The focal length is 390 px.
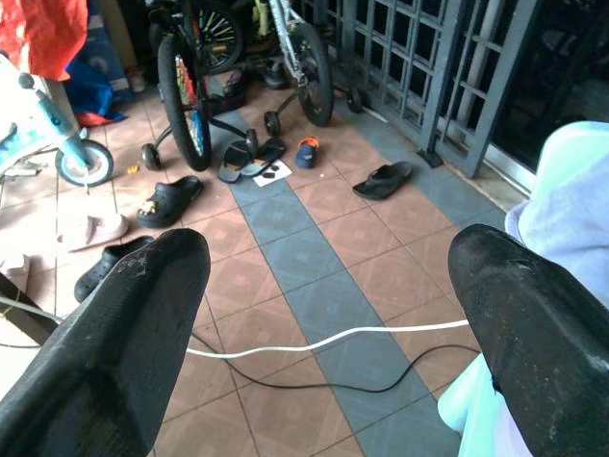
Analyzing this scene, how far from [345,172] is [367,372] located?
681 millimetres

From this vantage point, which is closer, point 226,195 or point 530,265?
point 530,265

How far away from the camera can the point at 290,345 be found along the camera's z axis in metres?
0.927

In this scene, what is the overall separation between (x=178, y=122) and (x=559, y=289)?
3.830ft

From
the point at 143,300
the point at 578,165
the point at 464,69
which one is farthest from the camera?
the point at 464,69

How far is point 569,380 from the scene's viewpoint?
5.8 centimetres

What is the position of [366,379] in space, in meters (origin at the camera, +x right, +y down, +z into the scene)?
(0.136, 0.335, 0.868)

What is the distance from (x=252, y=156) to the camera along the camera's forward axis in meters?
1.365

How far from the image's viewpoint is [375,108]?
1.544 meters

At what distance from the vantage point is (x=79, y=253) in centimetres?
115.5

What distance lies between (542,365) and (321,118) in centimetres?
145.0

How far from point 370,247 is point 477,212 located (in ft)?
1.188

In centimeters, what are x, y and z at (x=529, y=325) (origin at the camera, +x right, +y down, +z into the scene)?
(3.9, 1.7, 6.8)

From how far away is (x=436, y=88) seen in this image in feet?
3.989

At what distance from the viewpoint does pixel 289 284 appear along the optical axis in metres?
1.037

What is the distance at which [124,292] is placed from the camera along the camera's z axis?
65 millimetres

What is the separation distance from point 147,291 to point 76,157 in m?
1.423

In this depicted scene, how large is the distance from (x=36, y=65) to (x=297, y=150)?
1000 mm

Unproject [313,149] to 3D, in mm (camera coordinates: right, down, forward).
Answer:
(29, -269, 1338)

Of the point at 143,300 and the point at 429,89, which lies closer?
the point at 143,300

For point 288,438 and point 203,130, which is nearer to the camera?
point 288,438

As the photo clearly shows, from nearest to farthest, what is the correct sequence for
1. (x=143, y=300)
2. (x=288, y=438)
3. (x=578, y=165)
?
(x=143, y=300)
(x=578, y=165)
(x=288, y=438)

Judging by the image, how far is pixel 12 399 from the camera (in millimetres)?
55
